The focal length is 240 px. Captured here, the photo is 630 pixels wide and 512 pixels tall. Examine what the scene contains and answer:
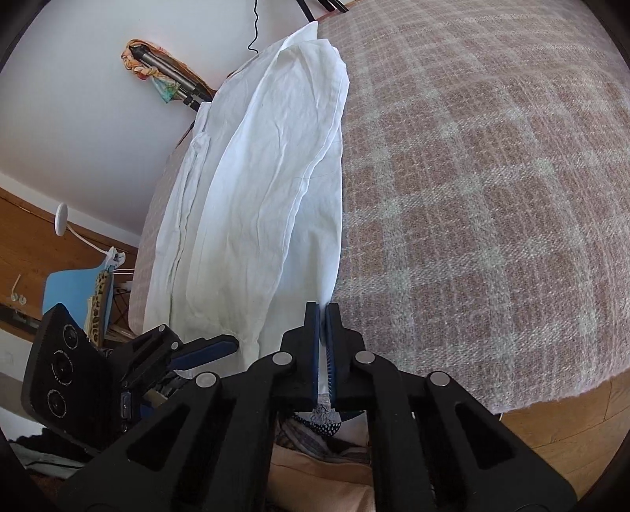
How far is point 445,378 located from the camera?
0.205ft

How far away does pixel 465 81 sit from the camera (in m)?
0.109

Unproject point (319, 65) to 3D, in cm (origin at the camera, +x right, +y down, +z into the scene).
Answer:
(0.4, -17.4, 18.3)

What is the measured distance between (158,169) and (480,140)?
3.670 feet

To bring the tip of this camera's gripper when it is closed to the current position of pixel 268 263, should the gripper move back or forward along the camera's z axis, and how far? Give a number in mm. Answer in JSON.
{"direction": "forward", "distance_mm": 25}

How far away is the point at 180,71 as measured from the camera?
1.360 feet

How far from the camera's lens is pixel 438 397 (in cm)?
5.5

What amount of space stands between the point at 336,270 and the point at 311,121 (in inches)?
4.82

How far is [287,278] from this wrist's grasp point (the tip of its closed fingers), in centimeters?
3.1

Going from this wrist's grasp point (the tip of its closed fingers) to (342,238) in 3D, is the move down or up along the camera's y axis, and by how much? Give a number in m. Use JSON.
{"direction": "up", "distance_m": 0.042}

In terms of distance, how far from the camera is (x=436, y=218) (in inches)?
4.15

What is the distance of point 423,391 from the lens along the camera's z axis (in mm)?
63

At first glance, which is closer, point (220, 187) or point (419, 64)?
point (419, 64)

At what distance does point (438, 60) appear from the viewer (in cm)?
12.7

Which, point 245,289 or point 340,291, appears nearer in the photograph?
point 340,291

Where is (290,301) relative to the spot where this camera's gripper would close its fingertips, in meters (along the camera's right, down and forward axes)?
(-0.016, -0.005, 0.011)

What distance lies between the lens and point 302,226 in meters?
0.148

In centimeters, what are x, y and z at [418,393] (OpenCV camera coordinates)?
(3.2, 4.6, 6.2)

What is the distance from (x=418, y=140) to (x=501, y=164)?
5.1 cm

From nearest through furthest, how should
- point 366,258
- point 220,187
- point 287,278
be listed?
point 366,258 → point 287,278 → point 220,187

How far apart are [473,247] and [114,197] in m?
1.664

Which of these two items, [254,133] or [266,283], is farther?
[254,133]

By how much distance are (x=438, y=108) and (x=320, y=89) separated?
0.106 m

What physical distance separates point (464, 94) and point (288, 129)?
14.1 cm

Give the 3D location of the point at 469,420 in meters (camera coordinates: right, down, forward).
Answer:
(0.045, 0.050, 0.046)

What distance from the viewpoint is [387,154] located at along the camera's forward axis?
13.3cm

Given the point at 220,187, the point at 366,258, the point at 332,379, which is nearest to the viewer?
the point at 332,379
